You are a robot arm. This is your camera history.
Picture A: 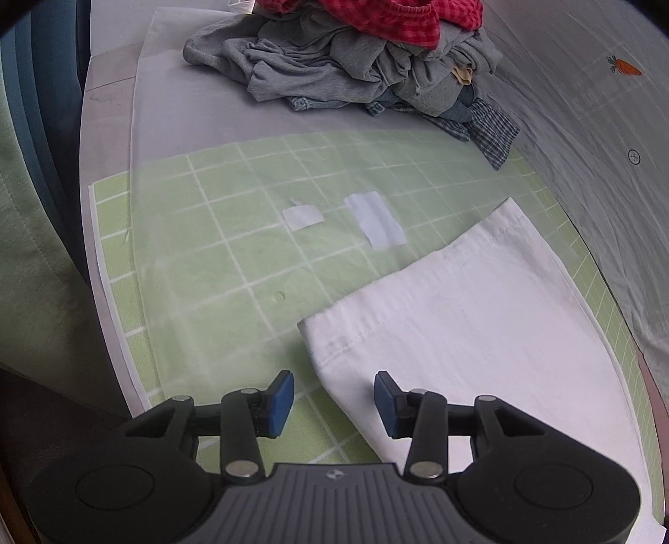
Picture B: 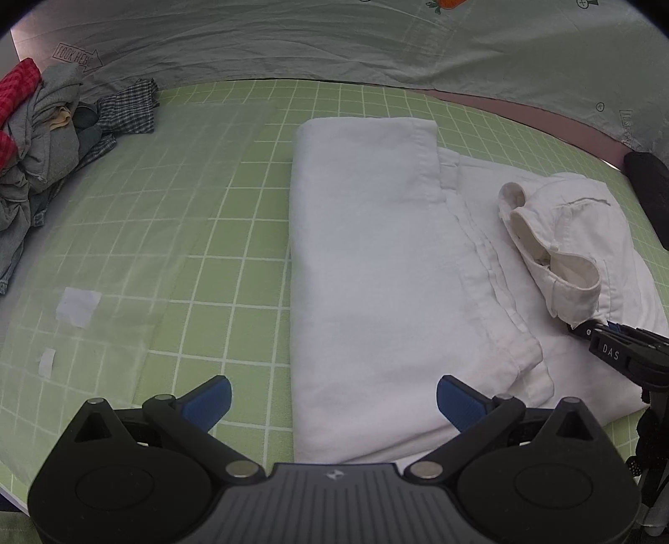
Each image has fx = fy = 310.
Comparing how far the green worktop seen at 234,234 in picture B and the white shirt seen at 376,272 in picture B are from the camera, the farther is the green worktop.
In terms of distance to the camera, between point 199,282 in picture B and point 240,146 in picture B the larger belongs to point 240,146 in picture B.
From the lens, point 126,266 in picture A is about 17.5 centimetres away.
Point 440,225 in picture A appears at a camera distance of 29.8 centimetres.
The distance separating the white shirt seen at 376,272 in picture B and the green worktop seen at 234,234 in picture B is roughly 14.6 centimetres.
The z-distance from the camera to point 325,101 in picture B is 42.6 centimetres.
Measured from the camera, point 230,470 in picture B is 6.2 centimetres away.
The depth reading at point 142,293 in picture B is 25.1 centimetres.
